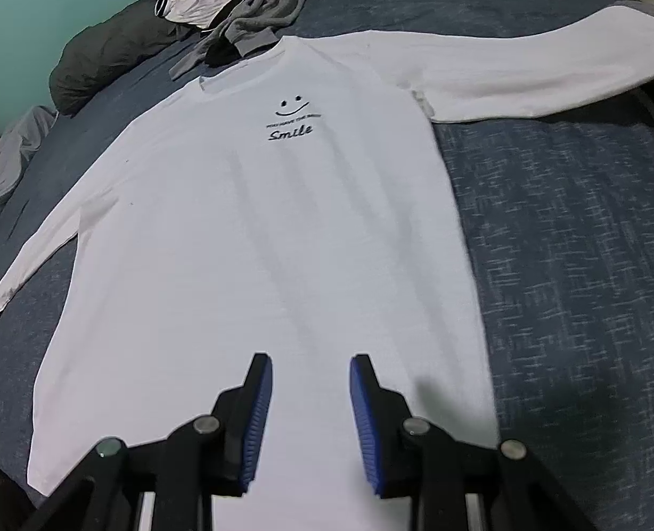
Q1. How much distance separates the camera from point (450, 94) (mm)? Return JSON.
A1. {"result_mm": 287}

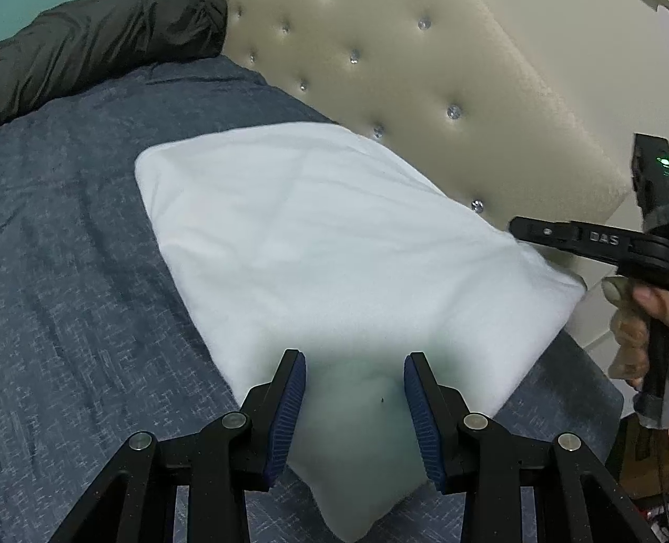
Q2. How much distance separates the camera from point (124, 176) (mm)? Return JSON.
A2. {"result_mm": 389}

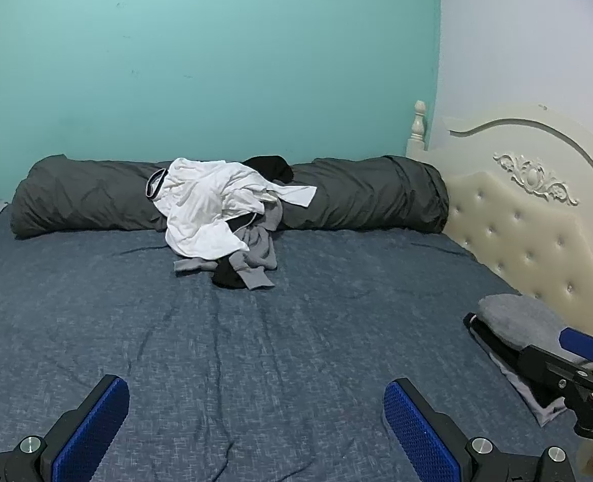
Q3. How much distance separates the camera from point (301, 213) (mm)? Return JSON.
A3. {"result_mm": 1122}

